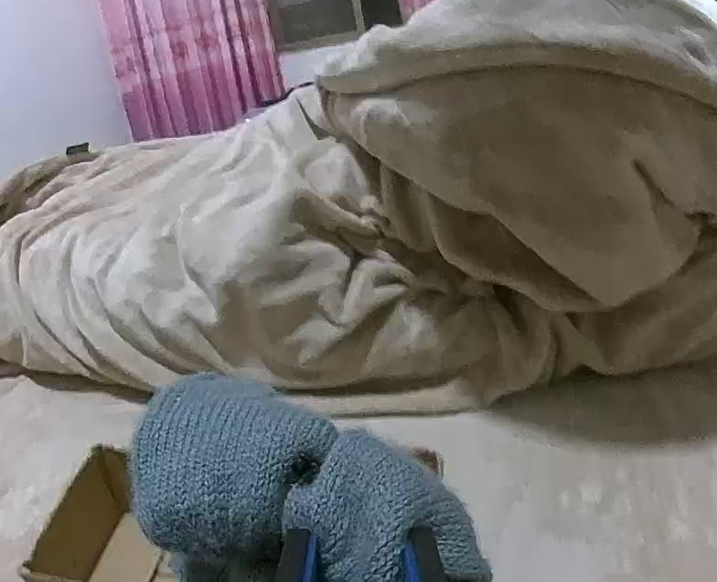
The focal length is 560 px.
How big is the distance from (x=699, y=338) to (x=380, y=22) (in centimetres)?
263.1

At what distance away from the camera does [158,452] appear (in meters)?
0.136

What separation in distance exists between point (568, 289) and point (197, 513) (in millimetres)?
382

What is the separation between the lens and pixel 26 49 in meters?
2.204

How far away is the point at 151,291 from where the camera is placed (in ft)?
1.749

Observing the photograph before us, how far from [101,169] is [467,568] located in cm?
95.2

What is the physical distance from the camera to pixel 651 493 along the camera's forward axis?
13.55 inches

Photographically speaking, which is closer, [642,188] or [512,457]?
[642,188]

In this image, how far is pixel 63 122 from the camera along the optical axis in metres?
2.475

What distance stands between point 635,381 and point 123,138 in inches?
120.63

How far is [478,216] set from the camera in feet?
1.442

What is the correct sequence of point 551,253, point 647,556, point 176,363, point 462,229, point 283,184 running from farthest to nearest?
point 176,363, point 283,184, point 462,229, point 551,253, point 647,556

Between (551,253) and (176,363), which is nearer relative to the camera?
(551,253)

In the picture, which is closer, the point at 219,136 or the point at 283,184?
the point at 283,184

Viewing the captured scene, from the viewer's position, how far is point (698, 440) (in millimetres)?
384

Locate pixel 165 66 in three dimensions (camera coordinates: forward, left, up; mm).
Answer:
(2700, 990, 1223)

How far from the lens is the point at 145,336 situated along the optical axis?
1.770ft

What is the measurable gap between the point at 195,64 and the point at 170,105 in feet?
0.852

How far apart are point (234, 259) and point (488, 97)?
0.827 ft

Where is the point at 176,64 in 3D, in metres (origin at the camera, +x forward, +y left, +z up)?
(2.704, 0.931, 1.227)

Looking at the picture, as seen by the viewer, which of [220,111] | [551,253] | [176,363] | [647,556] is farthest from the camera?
[220,111]

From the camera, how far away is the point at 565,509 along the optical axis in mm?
348

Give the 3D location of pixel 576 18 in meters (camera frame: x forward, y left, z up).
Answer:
(0.288, -0.125, 0.166)
